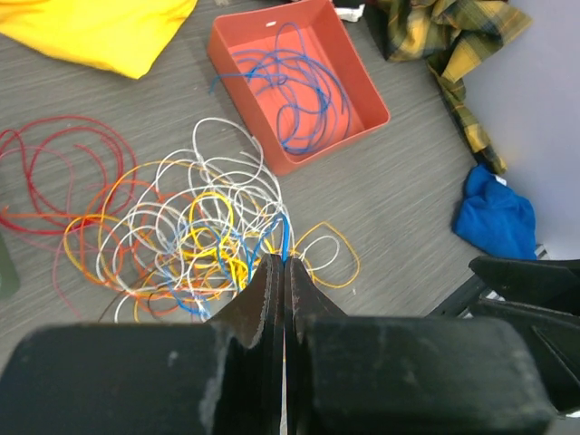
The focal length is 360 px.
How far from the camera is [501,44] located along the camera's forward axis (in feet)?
1.82

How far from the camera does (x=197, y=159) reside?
0.44 metres

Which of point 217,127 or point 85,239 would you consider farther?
point 217,127

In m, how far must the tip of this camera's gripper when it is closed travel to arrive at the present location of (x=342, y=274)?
0.36

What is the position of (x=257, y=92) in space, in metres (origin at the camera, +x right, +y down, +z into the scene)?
(-0.045, -0.174, 0.488)

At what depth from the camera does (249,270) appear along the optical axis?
0.43 meters

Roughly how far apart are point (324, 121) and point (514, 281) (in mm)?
336

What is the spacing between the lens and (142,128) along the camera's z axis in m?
0.42

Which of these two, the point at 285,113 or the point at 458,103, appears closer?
the point at 285,113

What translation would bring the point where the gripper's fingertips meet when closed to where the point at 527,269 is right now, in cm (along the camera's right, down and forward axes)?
(19.1, 2.1, 12.9)

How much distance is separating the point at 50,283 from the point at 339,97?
0.45m

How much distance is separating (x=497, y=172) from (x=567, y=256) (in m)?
0.21

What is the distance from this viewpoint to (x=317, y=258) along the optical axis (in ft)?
1.58

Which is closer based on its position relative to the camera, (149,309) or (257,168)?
(149,309)

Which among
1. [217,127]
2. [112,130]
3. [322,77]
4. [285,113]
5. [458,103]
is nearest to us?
[112,130]

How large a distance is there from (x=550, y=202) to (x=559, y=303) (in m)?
0.44

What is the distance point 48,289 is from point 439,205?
0.55 meters

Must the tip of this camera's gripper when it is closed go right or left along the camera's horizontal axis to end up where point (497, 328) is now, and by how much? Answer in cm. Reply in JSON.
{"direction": "right", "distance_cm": 2.3}

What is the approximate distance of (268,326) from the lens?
2.91 inches

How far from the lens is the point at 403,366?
31 mm

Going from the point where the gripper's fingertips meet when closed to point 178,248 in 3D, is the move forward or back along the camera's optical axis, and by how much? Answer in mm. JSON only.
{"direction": "forward", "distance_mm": 252}

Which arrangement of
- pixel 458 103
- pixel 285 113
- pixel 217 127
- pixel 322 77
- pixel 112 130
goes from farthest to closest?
pixel 458 103, pixel 322 77, pixel 285 113, pixel 217 127, pixel 112 130

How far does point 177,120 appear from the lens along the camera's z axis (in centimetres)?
44.1

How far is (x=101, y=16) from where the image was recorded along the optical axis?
0.38 m

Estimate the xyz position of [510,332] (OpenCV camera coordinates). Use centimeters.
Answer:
(2.1, 1.1, 3.4)

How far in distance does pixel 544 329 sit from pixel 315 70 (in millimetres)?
451

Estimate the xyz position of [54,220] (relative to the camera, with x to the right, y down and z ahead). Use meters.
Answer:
(-0.248, 0.001, 0.370)
